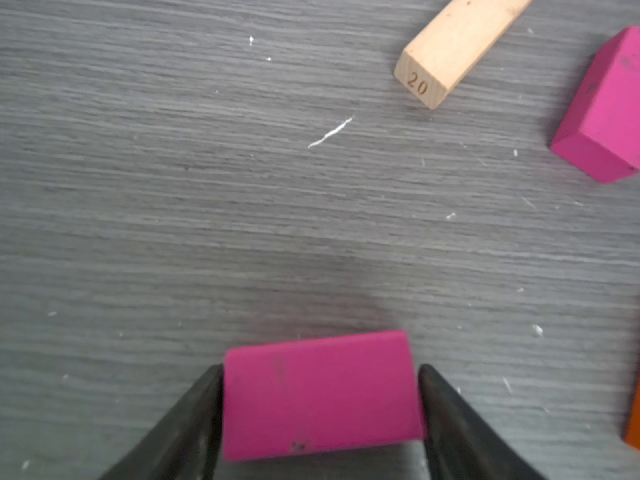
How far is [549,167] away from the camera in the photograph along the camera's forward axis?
118 mm

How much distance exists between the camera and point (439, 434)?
8.0 centimetres

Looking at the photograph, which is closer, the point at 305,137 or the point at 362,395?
the point at 362,395

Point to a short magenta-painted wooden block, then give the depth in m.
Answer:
(319,394), 0.079 m

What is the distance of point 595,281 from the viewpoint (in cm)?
11.2

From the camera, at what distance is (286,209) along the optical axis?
0.353 feet

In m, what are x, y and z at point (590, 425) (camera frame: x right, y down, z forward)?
(0.101, 0.065, 0.103)

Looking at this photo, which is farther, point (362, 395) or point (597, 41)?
point (597, 41)

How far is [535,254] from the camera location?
0.112 meters

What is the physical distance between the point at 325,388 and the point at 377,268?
4.6cm

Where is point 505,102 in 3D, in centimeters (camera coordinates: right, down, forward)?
(8.4, -5.9, 12.2)

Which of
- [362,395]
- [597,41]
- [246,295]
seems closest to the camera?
[362,395]

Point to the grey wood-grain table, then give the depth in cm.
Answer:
(112, 187), 10.4 cm

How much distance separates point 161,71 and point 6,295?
100 mm

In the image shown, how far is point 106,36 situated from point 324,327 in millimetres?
150

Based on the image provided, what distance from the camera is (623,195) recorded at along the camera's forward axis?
119 millimetres

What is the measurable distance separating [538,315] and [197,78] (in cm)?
16.8

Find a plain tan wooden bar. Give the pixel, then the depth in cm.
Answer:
[453, 45], 10.5 cm

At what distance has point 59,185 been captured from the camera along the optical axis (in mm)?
103

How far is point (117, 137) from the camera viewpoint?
0.351 feet
